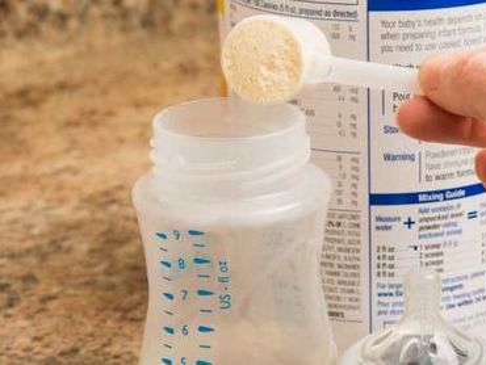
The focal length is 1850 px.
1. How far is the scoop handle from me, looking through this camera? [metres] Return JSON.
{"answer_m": 0.64}
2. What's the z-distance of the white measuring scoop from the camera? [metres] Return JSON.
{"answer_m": 0.63}
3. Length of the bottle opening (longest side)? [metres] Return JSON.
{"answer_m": 0.05}
